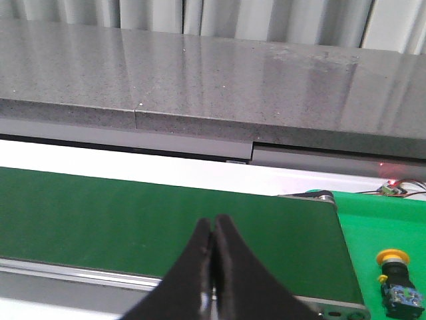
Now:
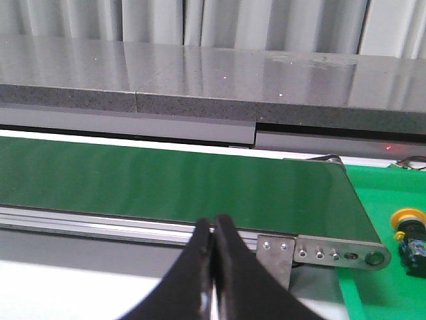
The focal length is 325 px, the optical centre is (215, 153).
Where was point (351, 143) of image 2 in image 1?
[345, 162]
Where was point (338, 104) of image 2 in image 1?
[334, 125]
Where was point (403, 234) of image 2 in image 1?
[385, 277]
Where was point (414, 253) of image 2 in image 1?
[394, 299]
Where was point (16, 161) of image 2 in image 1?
[22, 200]
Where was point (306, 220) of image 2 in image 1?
[295, 276]
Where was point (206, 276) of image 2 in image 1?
on the gripper
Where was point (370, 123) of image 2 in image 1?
[364, 146]
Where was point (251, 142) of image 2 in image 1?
[249, 157]
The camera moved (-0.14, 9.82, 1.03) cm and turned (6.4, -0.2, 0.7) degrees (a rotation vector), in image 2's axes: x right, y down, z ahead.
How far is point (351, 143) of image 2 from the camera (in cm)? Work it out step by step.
Match in image 1: (345, 162)
Lens distortion: small
With the camera's turn undone = (345, 162) rotated by (-6.4, 0.2, -0.7) degrees = (348, 197)
Shift in y = 197 − 143 = 54 px
Pixels from centre = 197 − 153 = 44 px
Depth = (focal length × move down − pixels from centre × move ahead) ÷ shift = (325 × 9.82 − 44 × 1.03) ÷ 54 = (3191.5 − 45.32) ÷ 54 = 3146.18 ÷ 54 = 58.3 cm
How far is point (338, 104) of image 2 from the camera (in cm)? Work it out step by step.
Match in image 1: (334, 125)
Lens distortion: small
With the camera's turn undone = (334, 125) rotated by (-6.4, 0.2, -0.7) degrees = (335, 160)
Shift in y = 160 − 104 = 56 px
Pixels from centre = 160 − 153 = 7 px
Depth = (focal length × move down − pixels from centre × move ahead) ÷ shift = (325 × 9.82 − 7 × 1.03) ÷ 56 = (3191.5 − 7.21) ÷ 56 = 3184.29 ÷ 56 = 56.9 cm
